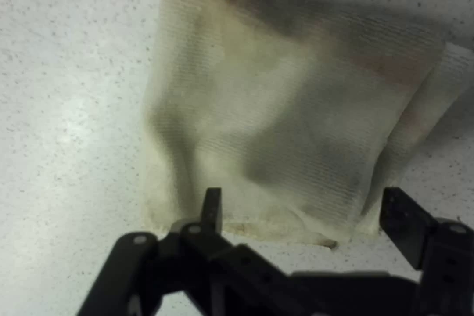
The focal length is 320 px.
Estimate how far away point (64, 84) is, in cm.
19.2
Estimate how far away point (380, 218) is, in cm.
16.3
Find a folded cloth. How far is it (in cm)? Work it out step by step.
Location: (272, 123)
Endpoints: (145, 107), (429, 133)
Span in pixels = sqrt((429 - 145)^2 + (133 - 107)^2) = 285 px
Real span ≈ 15.3 cm
Distance from the camera = focal length * real span / span in pixels = 320 * 15.3 / 285 = 17.2 cm
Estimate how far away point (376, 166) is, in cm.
18.2
